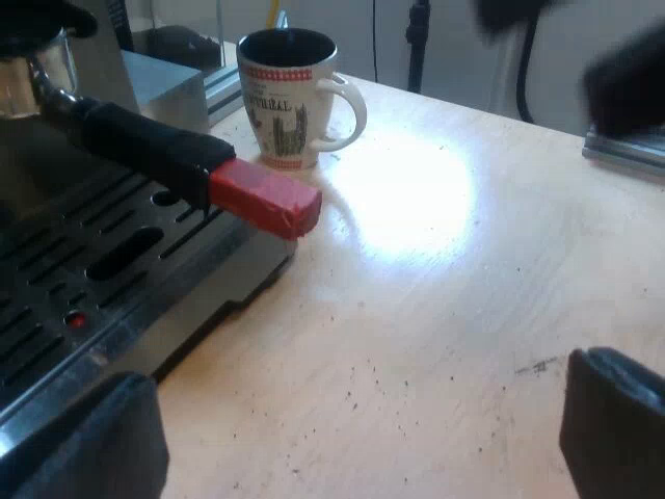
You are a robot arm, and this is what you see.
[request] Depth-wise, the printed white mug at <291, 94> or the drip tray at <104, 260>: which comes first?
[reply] drip tray
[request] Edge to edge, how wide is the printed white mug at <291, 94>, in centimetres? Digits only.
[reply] 9.0
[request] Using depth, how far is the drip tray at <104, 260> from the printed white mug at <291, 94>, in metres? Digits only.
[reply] 0.206
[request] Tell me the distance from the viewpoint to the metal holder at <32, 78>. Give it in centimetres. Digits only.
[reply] 30.3
